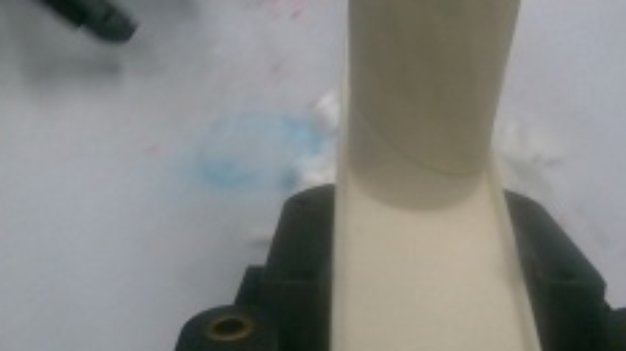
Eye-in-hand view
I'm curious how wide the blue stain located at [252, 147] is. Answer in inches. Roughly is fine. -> The width across the blue stain located at [252, 147] works out to 2 inches.
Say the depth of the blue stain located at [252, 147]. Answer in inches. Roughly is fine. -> From the lens, the blue stain located at [252, 147] is about 9 inches away.
